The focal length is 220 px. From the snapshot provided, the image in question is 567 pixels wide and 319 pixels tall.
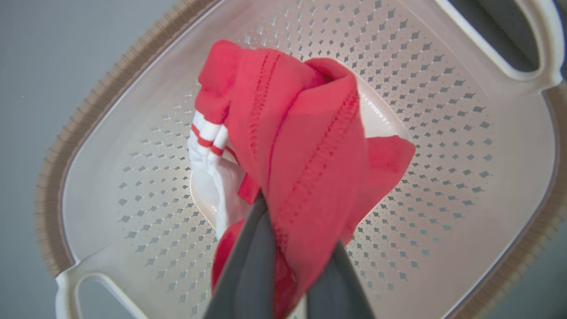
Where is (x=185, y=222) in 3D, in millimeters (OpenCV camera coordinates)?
(-95, 69, 206)

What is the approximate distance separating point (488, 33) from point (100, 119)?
0.801 feet

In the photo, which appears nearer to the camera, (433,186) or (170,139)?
(170,139)

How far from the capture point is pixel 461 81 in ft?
0.566

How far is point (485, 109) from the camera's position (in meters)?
0.168

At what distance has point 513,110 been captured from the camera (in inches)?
5.87

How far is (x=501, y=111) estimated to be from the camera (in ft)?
0.516

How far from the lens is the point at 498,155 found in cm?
16.8

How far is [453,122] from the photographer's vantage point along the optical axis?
20.2 centimetres

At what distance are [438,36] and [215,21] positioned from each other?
163mm

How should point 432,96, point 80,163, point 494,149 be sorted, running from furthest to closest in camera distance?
point 432,96 → point 494,149 → point 80,163

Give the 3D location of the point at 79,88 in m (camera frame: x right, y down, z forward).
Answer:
(-0.291, -0.090, 0.293)

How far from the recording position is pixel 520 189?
0.483 ft

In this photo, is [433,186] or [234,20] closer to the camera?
[234,20]

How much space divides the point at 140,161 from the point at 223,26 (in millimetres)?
110

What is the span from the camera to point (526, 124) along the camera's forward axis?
14.4 cm

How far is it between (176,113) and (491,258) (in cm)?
23.9

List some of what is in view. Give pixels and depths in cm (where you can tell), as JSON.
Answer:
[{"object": "red garment", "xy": [301, 133]}, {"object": "cream perforated basket", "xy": [443, 177], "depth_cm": 22.0}]
